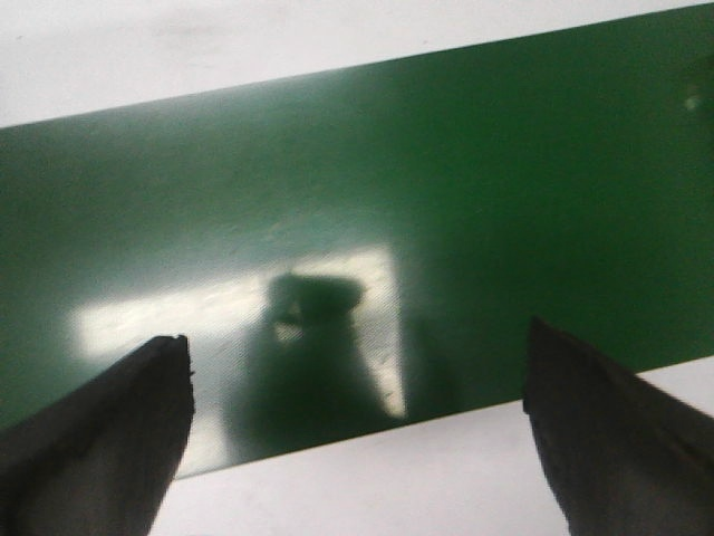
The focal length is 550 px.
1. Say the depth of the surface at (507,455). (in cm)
27.7 centimetres
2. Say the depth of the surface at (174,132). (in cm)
23.1 centimetres
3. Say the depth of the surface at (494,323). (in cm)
23.0 centimetres
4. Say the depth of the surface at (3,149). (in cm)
22.7 centimetres
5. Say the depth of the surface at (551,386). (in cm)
10.3 centimetres
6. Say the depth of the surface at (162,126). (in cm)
23.1 centimetres
